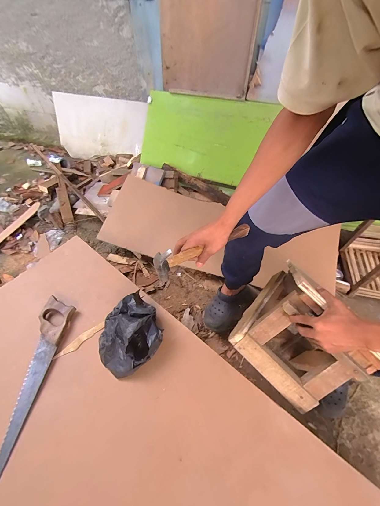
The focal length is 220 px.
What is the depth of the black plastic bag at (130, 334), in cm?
59.7
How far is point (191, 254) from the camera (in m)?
0.496
